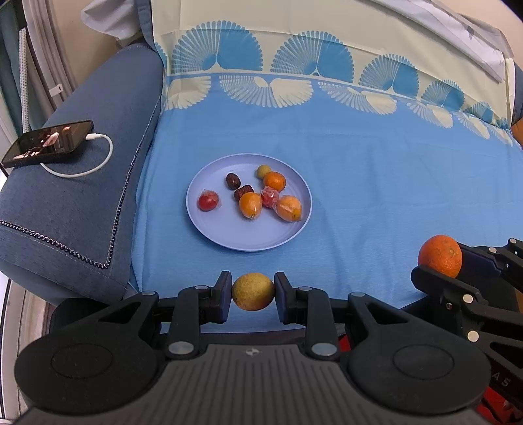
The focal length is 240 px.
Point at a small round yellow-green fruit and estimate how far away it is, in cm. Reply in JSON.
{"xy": [253, 291], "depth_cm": 12.9}
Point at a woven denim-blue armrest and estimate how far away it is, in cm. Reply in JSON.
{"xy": [85, 195], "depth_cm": 25.2}
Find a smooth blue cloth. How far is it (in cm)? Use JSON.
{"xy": [375, 182], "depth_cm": 44.5}
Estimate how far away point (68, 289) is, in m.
0.222
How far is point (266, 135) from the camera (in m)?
0.516
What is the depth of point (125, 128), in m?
0.364
